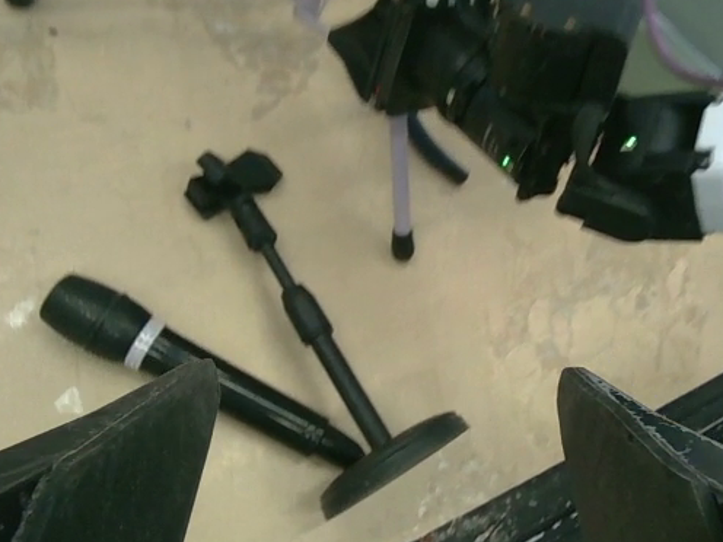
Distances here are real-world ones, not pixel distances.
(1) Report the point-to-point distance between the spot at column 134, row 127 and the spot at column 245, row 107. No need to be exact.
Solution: Best guess: 9 centimetres.
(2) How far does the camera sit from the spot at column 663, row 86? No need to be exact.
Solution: 60 centimetres.
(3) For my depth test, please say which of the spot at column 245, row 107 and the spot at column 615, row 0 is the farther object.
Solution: I think the spot at column 245, row 107.
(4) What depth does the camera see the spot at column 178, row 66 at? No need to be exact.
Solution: 55 centimetres or so.
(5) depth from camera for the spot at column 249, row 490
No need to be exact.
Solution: Maybe 44 centimetres.
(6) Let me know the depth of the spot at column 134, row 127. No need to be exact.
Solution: It's 51 centimetres away.
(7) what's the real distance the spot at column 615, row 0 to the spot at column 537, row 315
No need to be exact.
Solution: That's roughly 31 centimetres.
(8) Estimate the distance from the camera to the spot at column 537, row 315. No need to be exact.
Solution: Estimated at 55 centimetres.
